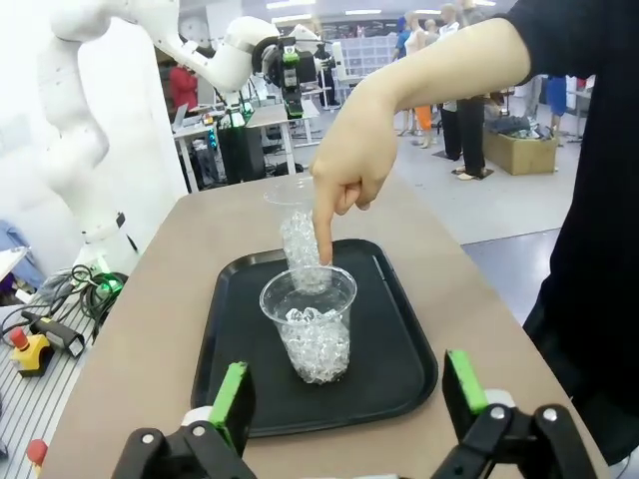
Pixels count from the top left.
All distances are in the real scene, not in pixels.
Q1. Compute the norm of the vector from pixel column 28, row 289 to pixel column 429, row 190.
A1. I get 3.21 meters.

Q2. Estimate the distance between the camera and pixel column 443, row 49.
A2. Close to 0.30 meters.

Q3. How much extra depth does pixel column 565, row 180 have over pixel column 282, row 343?
A3. About 2.41 meters.

